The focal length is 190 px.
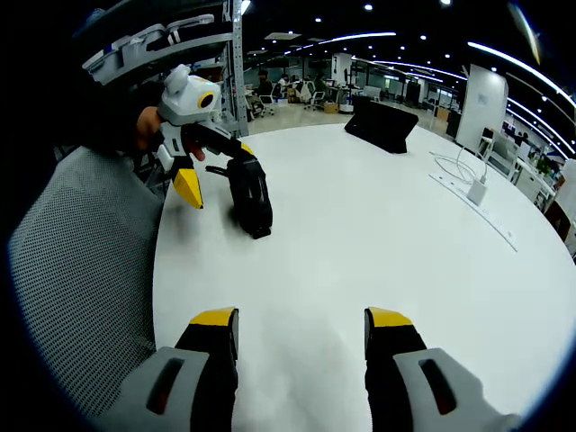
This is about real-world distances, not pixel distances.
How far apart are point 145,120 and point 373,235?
1.191ft

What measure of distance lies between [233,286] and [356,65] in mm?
6864

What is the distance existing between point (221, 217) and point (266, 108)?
4850 mm

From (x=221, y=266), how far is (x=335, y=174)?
0.27m

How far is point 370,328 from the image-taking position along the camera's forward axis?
0.08 metres

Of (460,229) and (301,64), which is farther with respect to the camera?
(301,64)

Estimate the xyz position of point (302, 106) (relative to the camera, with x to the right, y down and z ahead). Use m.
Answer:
(0.201, -3.083, 4.510)

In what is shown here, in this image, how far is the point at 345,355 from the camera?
0.434 ft

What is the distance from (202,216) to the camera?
0.908 feet

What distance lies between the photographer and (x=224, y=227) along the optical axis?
10.12 inches

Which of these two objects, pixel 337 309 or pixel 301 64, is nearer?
pixel 337 309

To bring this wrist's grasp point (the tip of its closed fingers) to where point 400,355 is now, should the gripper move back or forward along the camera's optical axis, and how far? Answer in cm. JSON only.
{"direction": "back", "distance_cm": 7.1}

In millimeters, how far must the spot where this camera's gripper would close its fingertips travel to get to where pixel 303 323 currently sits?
47

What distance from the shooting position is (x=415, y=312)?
153 mm

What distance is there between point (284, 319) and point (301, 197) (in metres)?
0.19

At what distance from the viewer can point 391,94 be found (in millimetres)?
4635

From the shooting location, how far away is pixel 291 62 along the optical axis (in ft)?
15.06

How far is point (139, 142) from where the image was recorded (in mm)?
197

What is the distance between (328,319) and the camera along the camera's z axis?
0.525 feet

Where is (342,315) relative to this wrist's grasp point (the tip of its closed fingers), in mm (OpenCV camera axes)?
(41, 28, 37)

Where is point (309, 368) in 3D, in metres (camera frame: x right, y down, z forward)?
(0.012, 0.124, 0.126)

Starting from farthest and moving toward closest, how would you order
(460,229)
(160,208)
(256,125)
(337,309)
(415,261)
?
(256,125) > (160,208) > (460,229) > (415,261) > (337,309)

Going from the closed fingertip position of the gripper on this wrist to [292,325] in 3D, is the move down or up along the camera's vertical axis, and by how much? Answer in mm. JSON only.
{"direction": "down", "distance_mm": 34}

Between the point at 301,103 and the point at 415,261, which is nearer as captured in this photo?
the point at 415,261

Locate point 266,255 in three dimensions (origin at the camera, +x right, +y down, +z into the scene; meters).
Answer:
(-0.033, 0.040, 0.220)

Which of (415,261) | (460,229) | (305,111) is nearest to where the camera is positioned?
(415,261)

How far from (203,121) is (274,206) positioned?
18.2 centimetres
